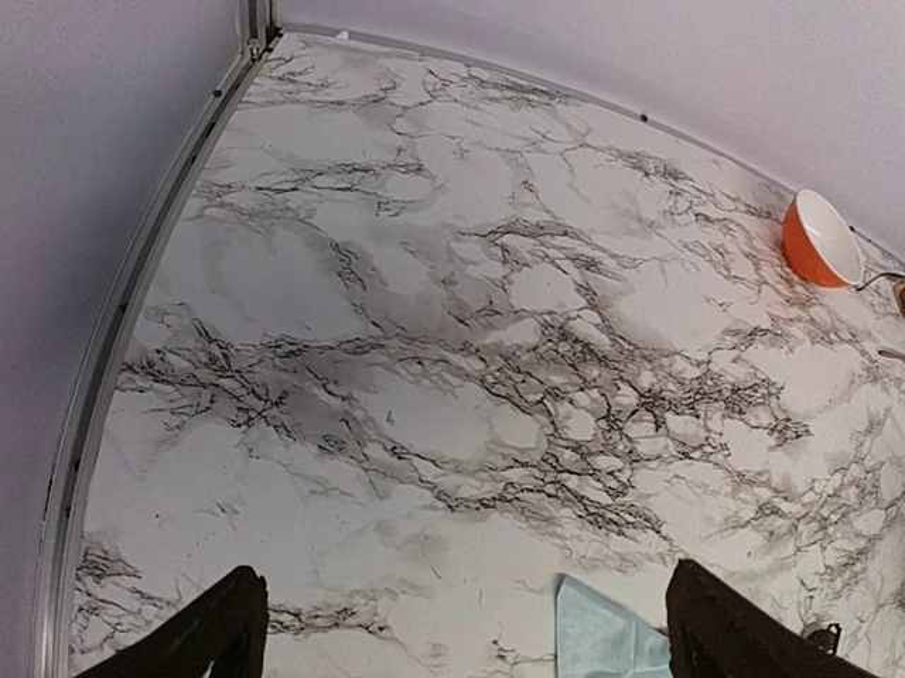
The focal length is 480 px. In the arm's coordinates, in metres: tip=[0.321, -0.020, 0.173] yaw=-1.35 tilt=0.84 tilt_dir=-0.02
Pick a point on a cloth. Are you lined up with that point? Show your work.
Cloth: at (604, 641)
Going straight down, the gripper lands at: (388, 556)
Offset right in the image: about 0.132 m
Offset up in the image: about -0.064 m
Image right, in the arm's axes = (cos(yaw), sin(yaw)) = (cos(-1.35), sin(-1.35)) = (0.219, -0.976)
Image up, in the arm's axes = (-sin(yaw), cos(yaw)) = (0.976, 0.219)
Move = offset right * image right + offset up * image up = 0.132 * (0.219, -0.976) + (-0.064) * (0.976, 0.219) = (-0.034, -0.143) m
Target = tip + move = (0.321, -0.020) + (-0.034, -0.143) = (0.287, -0.163) m
Length of the move = sqrt((-0.034)^2 + (-0.143)^2) = 0.147 m
Lined up (within 0.02 m)? 0.147 >= 0.02, so no
